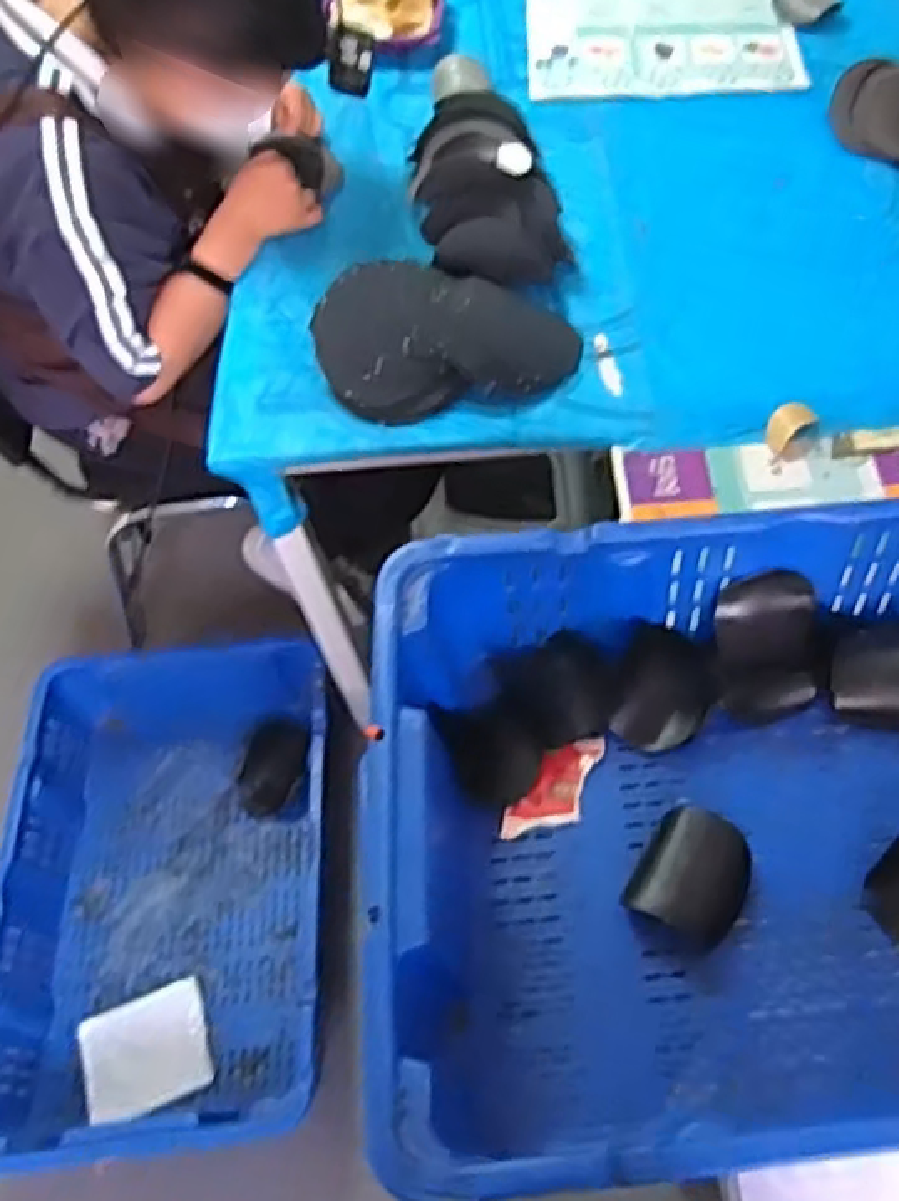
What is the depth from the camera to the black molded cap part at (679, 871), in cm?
78.1
